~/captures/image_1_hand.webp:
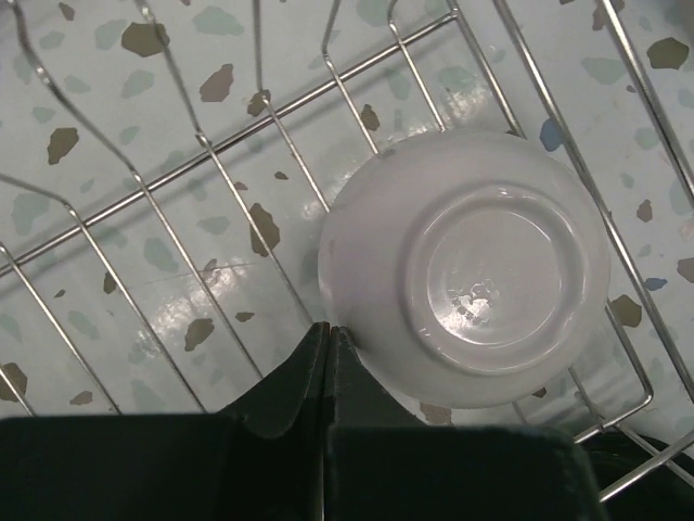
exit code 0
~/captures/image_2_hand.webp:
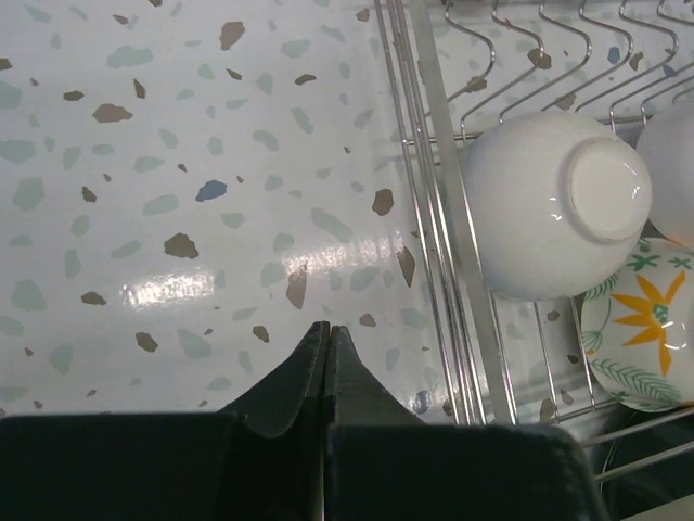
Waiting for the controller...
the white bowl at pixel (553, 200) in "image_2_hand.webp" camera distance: 210 millimetres
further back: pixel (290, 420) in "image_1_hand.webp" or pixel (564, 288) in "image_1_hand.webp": pixel (564, 288) in "image_1_hand.webp"
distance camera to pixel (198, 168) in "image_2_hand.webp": 260 millimetres
